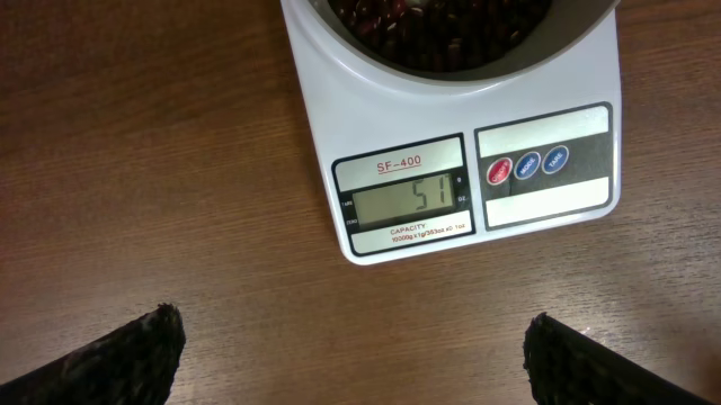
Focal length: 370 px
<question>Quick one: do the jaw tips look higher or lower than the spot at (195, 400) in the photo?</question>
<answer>The jaw tips are higher in the photo.</answer>
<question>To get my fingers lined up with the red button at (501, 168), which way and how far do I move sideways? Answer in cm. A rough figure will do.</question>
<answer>7 cm to the right, more or less.</answer>
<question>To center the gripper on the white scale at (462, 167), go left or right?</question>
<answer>My answer: right.</answer>
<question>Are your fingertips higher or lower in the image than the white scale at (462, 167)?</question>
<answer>The fingertips are lower in the image.</answer>
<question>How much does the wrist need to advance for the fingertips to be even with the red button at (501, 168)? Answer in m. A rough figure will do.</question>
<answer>0.11 m or so.</answer>
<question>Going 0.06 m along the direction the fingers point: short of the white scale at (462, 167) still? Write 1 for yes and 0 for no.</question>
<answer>1</answer>
